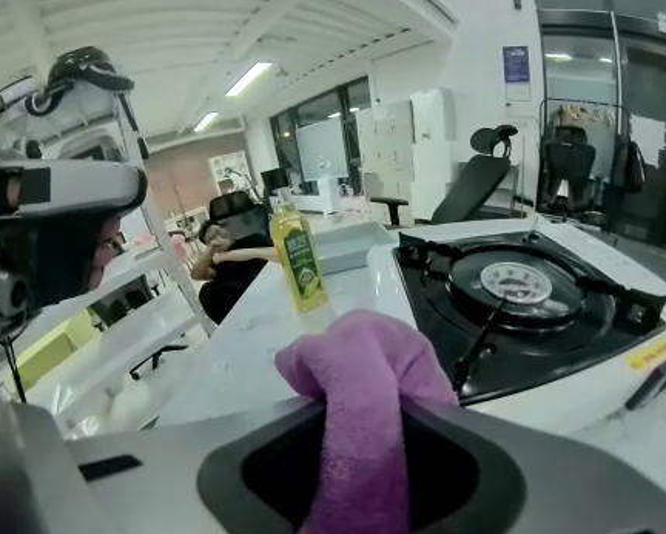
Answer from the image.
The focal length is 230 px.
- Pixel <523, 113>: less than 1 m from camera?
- No.
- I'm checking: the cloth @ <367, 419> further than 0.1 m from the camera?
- No.
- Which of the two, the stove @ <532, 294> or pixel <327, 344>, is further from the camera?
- The stove @ <532, 294>.
